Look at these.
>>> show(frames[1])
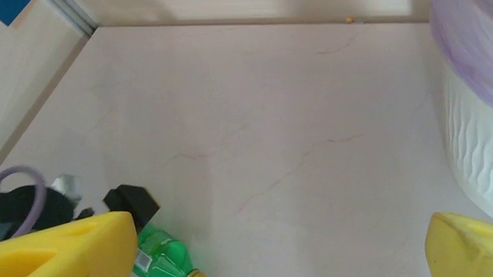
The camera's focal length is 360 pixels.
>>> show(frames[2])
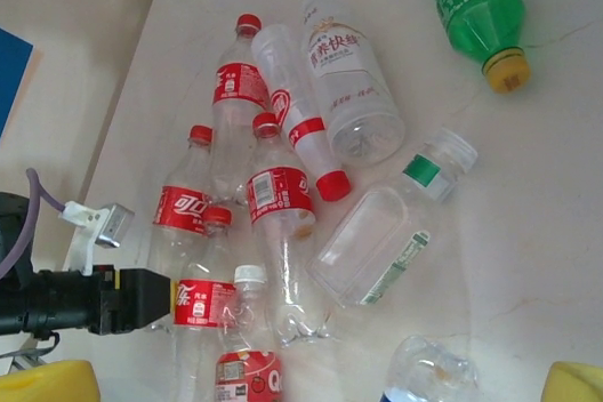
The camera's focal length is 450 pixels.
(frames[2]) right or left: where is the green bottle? right
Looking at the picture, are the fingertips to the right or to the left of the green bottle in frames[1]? right
